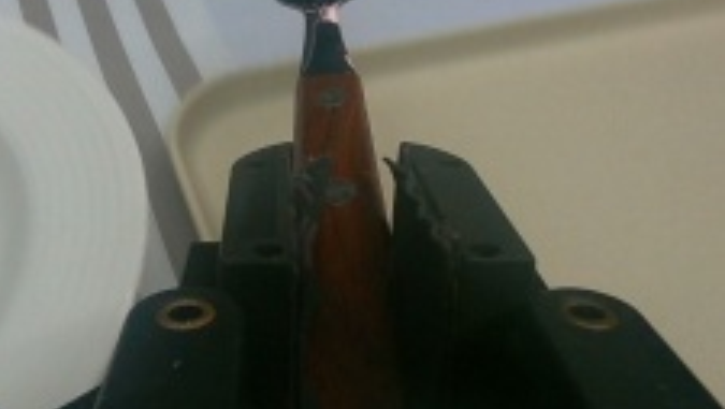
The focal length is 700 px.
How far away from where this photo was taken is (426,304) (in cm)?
8.4

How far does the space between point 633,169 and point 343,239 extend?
0.17m

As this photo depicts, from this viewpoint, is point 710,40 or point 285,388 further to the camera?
point 710,40

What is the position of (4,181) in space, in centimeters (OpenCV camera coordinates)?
(-9.7, -0.6, 18.0)

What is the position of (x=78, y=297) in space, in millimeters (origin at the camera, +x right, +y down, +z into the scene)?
(-63, 21, 150)

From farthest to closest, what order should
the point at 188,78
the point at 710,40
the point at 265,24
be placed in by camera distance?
the point at 710,40, the point at 265,24, the point at 188,78

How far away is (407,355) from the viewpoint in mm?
89

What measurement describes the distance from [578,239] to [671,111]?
3.35 inches

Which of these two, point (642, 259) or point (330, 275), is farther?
point (642, 259)

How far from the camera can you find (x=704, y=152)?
26.3 cm

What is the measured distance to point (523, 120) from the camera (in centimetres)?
26.0

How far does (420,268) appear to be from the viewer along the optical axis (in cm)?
8.6

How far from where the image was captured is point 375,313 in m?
0.10

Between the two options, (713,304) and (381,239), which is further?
(713,304)

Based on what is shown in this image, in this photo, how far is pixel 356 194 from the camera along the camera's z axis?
11.7 cm

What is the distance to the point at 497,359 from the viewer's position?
8.1 cm

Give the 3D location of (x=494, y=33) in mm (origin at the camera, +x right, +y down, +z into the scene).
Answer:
(50, -67, 278)

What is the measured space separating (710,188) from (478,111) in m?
0.08

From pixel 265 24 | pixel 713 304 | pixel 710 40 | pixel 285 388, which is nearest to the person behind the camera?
pixel 285 388

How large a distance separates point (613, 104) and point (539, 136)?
3.9 cm

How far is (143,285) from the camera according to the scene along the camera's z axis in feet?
0.62

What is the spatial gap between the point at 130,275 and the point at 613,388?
0.376 ft

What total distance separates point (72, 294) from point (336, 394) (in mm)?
90
